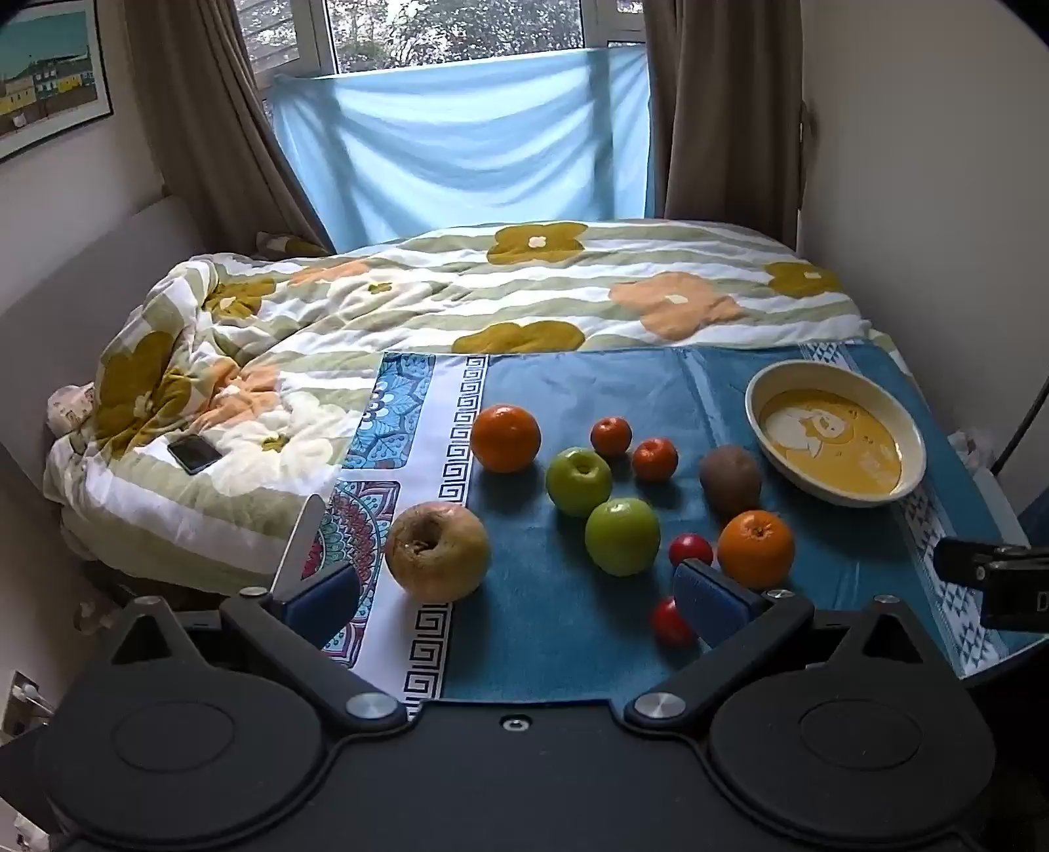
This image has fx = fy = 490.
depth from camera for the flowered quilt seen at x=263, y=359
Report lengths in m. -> Estimated at 1.03 metres.
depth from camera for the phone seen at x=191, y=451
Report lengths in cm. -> Close to 81 centimetres.
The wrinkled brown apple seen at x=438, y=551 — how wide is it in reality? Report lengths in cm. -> I'd estimate 7 centimetres.
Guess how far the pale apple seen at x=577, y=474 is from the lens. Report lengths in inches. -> 15 inches from the camera.
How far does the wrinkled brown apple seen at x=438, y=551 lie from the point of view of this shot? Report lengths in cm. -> I'd estimate 32 centimetres.
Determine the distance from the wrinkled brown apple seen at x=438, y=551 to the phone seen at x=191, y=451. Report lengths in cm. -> Best guess: 77 centimetres.
